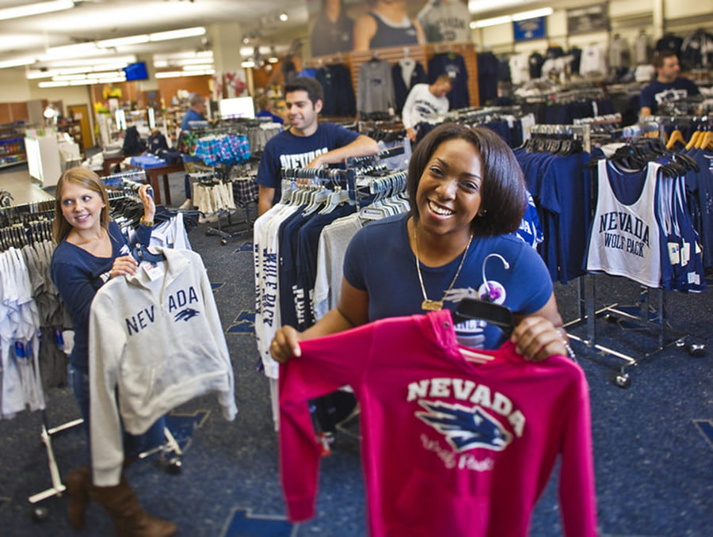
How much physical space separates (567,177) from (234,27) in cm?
1392

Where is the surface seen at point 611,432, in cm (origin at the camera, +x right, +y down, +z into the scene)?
(110, 70, 272)

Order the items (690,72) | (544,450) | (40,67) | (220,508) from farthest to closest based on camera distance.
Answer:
(40,67) > (690,72) > (220,508) > (544,450)

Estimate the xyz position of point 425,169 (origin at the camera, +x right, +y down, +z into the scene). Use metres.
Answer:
(0.17, -0.25, 1.60)

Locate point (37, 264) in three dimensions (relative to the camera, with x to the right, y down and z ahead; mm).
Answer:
(-1237, -17, 2465)

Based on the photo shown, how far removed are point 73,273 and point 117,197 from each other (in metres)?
0.99

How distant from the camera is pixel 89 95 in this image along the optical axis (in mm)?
29828

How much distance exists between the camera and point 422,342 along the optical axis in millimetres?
1356

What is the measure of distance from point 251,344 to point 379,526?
2.58 meters

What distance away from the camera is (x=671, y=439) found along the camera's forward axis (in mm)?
2641

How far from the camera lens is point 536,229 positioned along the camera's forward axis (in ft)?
10.2

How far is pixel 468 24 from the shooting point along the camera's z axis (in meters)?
10.3

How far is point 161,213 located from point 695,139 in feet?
10.5

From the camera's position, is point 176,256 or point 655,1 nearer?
point 176,256

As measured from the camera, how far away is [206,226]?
7438 millimetres

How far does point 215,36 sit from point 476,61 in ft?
25.6

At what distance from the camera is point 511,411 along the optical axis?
1314 millimetres

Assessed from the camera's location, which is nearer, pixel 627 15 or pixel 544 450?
pixel 544 450

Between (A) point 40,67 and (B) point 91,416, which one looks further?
(A) point 40,67

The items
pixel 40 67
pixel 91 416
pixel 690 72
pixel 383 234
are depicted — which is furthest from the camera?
pixel 40 67

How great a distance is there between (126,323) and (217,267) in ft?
12.1

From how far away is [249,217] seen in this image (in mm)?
7590

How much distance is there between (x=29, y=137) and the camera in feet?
38.8
